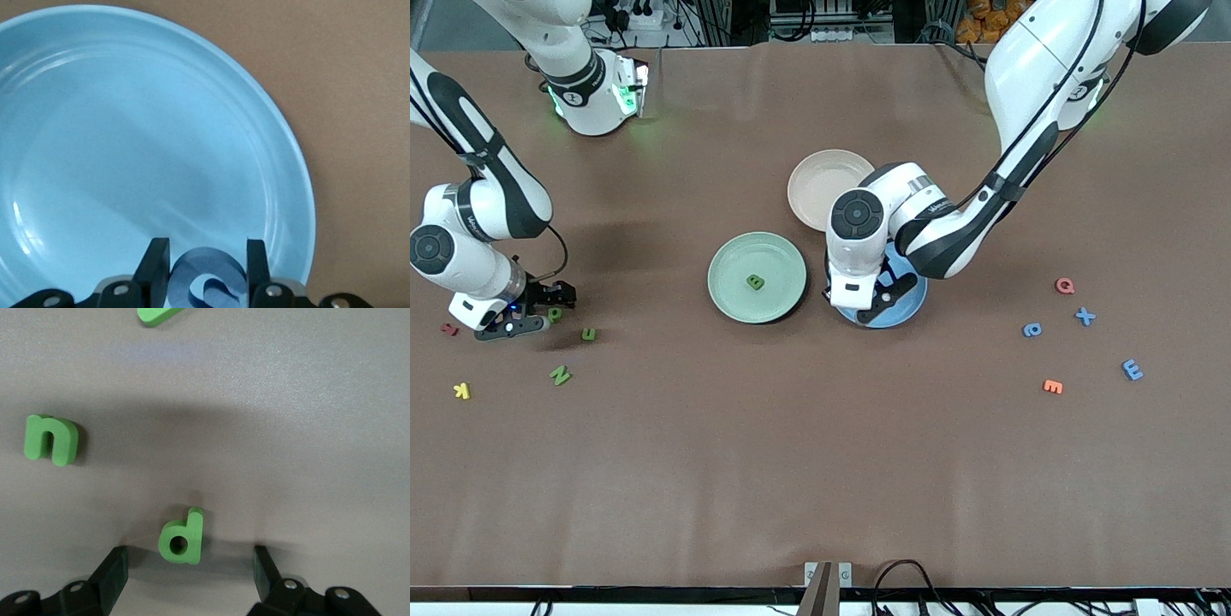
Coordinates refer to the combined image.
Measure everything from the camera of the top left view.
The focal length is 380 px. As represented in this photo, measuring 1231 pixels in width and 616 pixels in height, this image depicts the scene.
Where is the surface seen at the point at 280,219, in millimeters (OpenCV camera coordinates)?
(37, 32, 185)

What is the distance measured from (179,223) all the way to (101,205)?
0.140ft

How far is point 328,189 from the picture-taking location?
0.616 feet

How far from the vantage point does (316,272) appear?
0.200m

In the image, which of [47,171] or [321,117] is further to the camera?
[47,171]

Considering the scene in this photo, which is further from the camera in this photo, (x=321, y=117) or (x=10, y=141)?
(x=10, y=141)

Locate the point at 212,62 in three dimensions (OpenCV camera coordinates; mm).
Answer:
(3, -39, 161)

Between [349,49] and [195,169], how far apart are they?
0.306ft

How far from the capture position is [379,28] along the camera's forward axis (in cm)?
16.5

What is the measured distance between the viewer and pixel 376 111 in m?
0.175

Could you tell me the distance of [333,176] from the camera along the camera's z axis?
18.6 cm

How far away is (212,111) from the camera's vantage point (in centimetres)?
18.1

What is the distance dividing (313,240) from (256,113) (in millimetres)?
62

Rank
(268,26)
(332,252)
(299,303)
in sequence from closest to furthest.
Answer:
(299,303), (268,26), (332,252)

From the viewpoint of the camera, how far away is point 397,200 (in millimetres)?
184

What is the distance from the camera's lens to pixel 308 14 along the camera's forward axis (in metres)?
0.168

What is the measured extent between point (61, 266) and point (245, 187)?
11.3 cm
